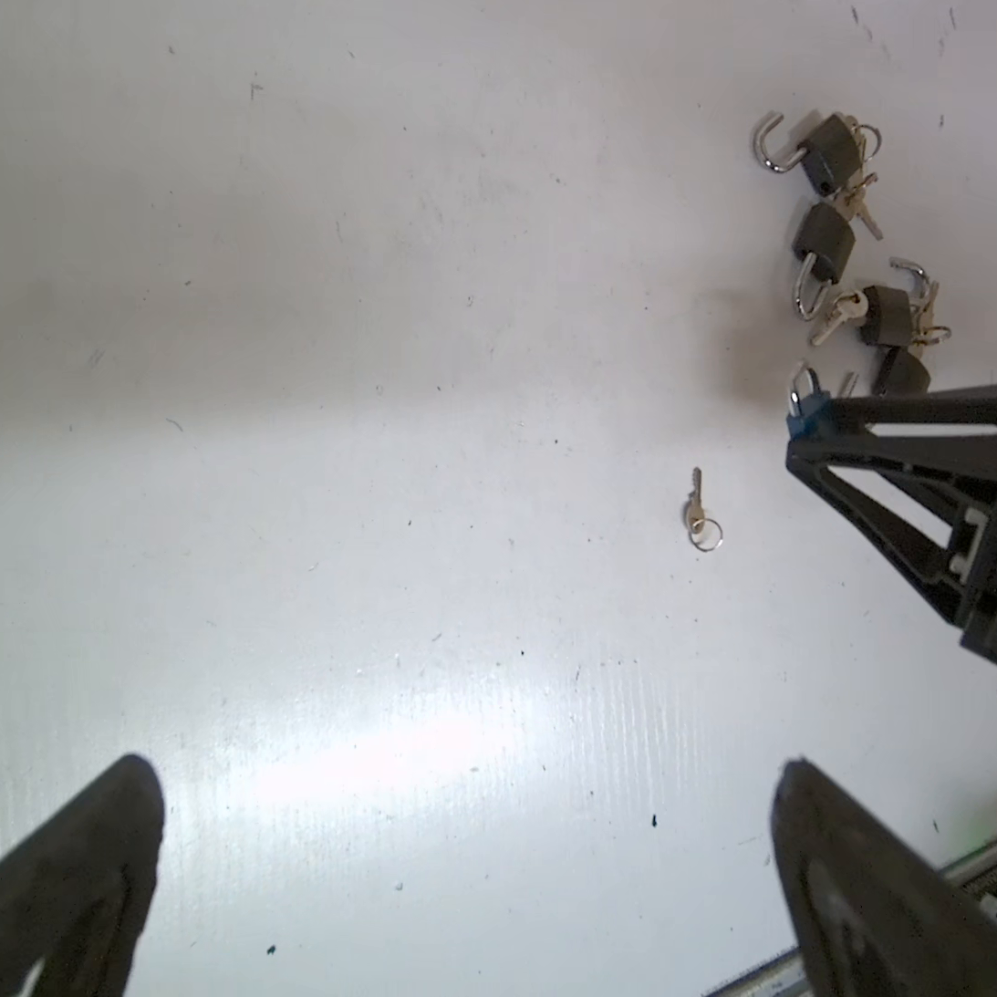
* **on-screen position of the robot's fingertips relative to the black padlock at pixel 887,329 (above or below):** below
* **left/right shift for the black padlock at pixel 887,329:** 24.3 cm right
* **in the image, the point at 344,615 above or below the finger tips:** above
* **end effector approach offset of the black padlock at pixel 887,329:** 27.6 cm
